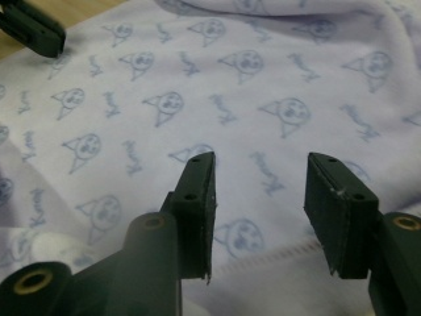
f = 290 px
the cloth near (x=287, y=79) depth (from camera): 7.0 inches
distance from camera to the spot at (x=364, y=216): 2.7 inches
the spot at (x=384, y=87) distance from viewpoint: 6.2 inches
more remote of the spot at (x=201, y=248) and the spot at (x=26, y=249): The spot at (x=26, y=249)
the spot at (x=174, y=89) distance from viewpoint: 7.9 inches
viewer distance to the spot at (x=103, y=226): 6.5 inches
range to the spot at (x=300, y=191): 5.6 inches
